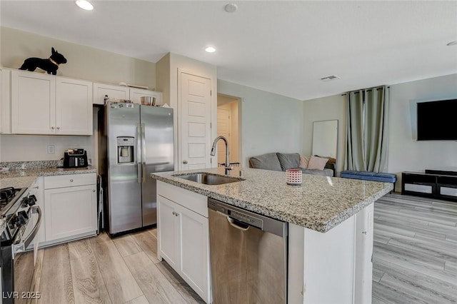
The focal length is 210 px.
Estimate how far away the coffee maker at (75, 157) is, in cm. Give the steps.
Opposite edges: (62, 159), (87, 159)
True span: about 32.3 cm
Apparent span = 87 - 62 = 25 px
Distance = focal length * true span / apparent span = 210 * 32.3 / 25 = 271.3 cm
